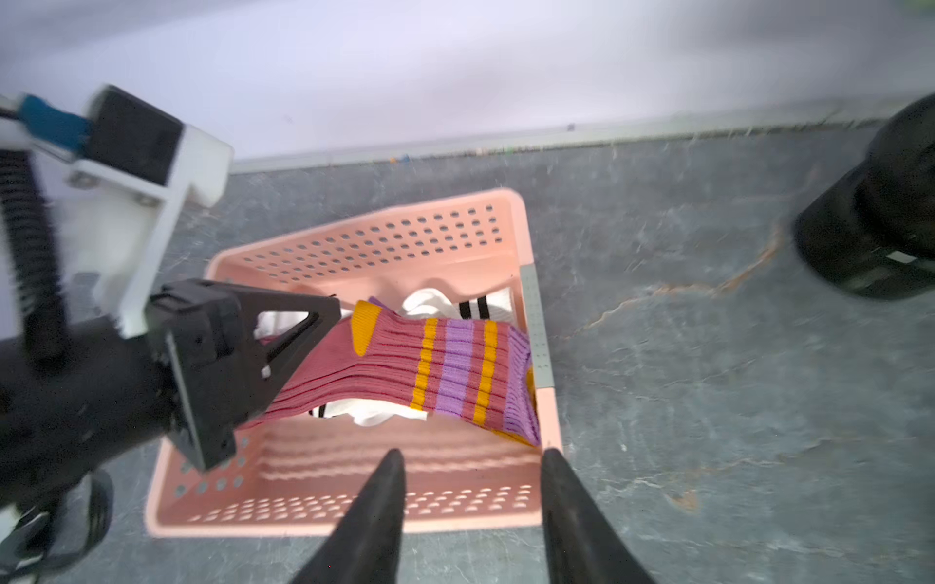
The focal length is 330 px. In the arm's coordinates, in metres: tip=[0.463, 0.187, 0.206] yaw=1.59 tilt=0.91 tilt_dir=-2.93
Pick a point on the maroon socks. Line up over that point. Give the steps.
Maroon socks: pixel (385, 354)
Going straight down, the gripper lands at: (527, 452)
Offset right in the image: about -0.114 m
Offset up in the image: about 0.071 m
Image right, in the arm's axes = (cos(yaw), sin(yaw)) = (cos(1.59), sin(1.59)) = (-0.019, 1.000)
Image up, in the arm's axes = (-sin(yaw), cos(yaw)) = (-1.000, -0.019)
Move = offset right * image right + offset up * image up = -0.114 * (-0.019, 1.000) + 0.071 * (-1.000, -0.019) = (-0.069, -0.115) m
Goal = tip + move = (0.463, 0.187) + (-0.069, -0.115) = (0.394, 0.072) m
Length of the move = sqrt((-0.069)^2 + (-0.115)^2) = 0.134 m
Lined up to begin with (within 0.02 m)? 0.134 >= 0.02, so no
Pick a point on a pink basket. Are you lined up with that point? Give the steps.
Pink basket: pixel (354, 237)
Going straight down, the gripper lands at: (527, 452)
Offset right in the image: about -0.141 m
Offset up in the image: about 0.166 m
Image right, in the arm's axes = (cos(yaw), sin(yaw)) = (cos(1.59), sin(1.59)) = (-0.019, 1.000)
Image up, in the arm's axes = (-sin(yaw), cos(yaw)) = (-1.000, -0.019)
Move = offset right * image right + offset up * image up = -0.141 * (-0.019, 1.000) + 0.166 * (-1.000, -0.019) = (-0.163, -0.144) m
Goal = tip + move = (0.463, 0.187) + (-0.163, -0.144) = (0.300, 0.043) m
Length of the move = sqrt((-0.163)^2 + (-0.144)^2) = 0.217 m
Lined up (within 0.02 m)? 0.217 >= 0.02, so no
